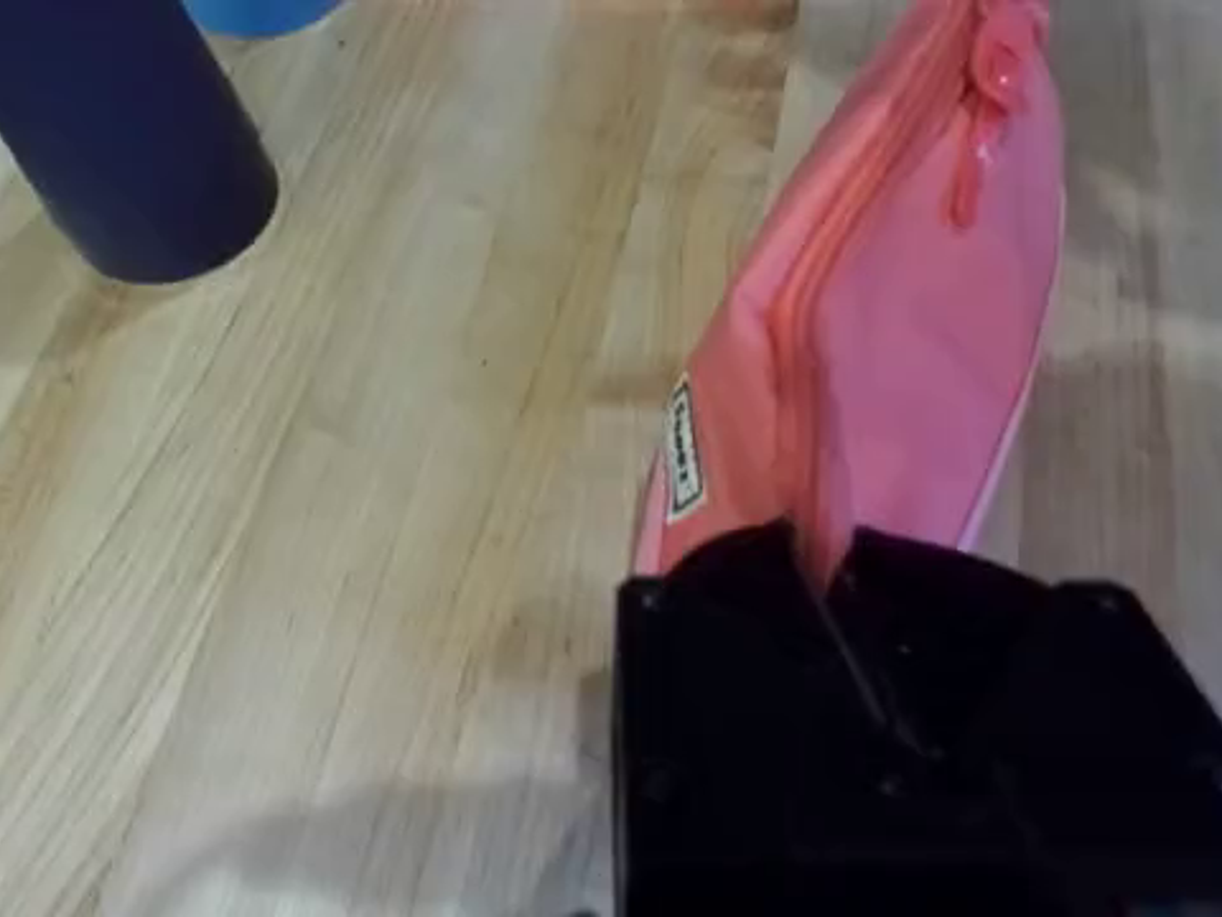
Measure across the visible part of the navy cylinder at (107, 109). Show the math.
Actual size ≈ 6.8 cm
Edge pixels: (19, 165), (207, 48)
Size in pixels = √((207 - 19)² + (165 - 48)²) = 221 px
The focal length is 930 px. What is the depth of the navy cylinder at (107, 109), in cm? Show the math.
Depth = focal length · actual size / size in pixels = 930 · 6.8 / 221 = 28.6 cm
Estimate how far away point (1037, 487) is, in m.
0.284
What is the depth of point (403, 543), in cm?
27.9
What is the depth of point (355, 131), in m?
0.353
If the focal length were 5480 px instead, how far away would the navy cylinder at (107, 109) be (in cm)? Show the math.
Depth = focal length · actual size / size in pixels = 5480 · 6.8 / 221 = 168.6 cm
